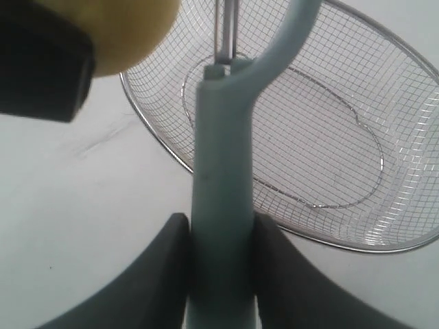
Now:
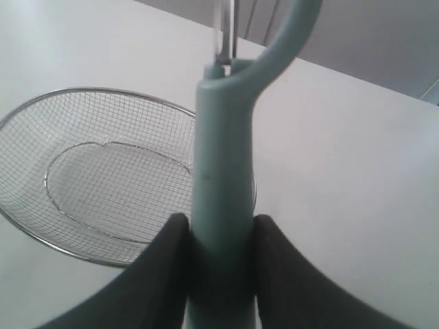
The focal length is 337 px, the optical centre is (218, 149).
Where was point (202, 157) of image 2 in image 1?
moved
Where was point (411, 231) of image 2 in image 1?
out of view
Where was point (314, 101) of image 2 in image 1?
out of view
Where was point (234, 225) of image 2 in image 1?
moved
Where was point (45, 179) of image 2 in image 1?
[183, 87]
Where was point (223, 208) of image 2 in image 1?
moved
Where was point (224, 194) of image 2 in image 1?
moved
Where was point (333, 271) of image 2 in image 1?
out of view
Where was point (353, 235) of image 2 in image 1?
out of view
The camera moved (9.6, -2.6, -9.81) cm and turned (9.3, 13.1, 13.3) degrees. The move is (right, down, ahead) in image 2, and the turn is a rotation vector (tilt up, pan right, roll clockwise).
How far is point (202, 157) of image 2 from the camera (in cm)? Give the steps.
Same point in image 1: it moved, so can't triangulate
Depth ~ 10.0 cm
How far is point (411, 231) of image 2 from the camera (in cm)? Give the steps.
Same point in image 1: out of view, so can't triangulate
Depth ~ 46.9 cm
